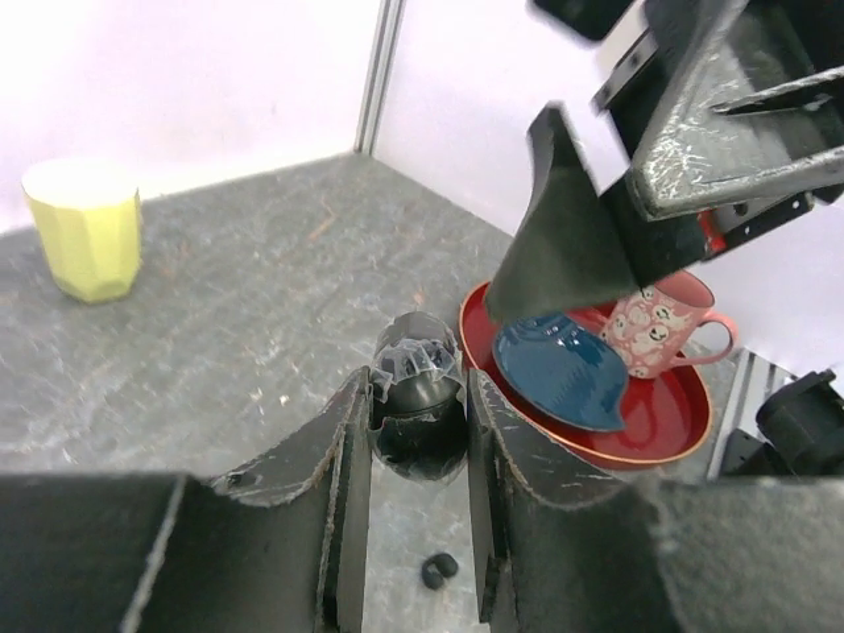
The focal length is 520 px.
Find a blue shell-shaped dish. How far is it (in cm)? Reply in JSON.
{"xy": [558, 365], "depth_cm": 55.5}
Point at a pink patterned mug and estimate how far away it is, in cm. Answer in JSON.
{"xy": [652, 323], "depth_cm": 56.6}
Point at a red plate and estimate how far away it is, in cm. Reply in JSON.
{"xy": [666, 412], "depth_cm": 58.3}
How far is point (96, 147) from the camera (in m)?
0.591
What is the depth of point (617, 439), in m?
0.525
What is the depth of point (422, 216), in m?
0.806
